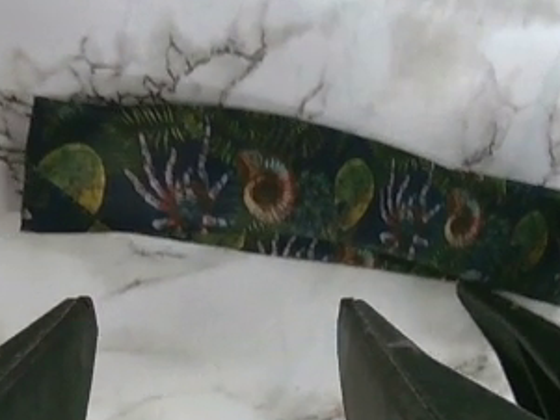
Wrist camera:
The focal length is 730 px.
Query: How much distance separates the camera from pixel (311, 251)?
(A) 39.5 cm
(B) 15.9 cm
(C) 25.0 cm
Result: C
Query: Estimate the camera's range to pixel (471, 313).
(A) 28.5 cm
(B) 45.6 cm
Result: A
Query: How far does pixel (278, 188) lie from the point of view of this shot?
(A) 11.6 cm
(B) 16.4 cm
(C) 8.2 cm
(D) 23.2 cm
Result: D
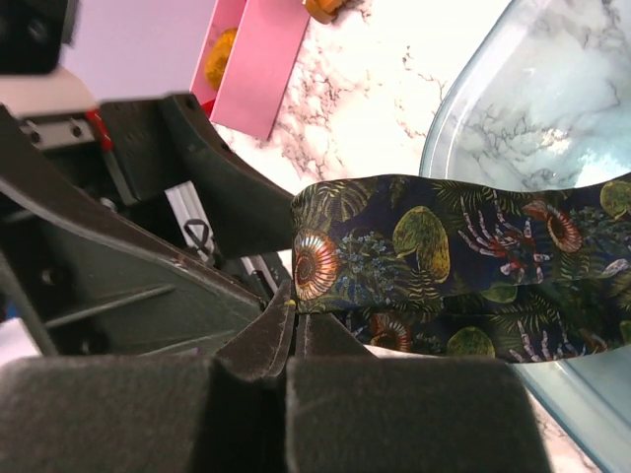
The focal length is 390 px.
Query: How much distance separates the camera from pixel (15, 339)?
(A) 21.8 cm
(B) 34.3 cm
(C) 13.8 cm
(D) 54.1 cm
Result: B
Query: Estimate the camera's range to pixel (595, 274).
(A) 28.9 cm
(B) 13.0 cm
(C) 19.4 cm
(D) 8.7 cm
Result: B
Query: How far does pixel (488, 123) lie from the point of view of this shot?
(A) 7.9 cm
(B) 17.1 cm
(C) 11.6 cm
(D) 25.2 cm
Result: D
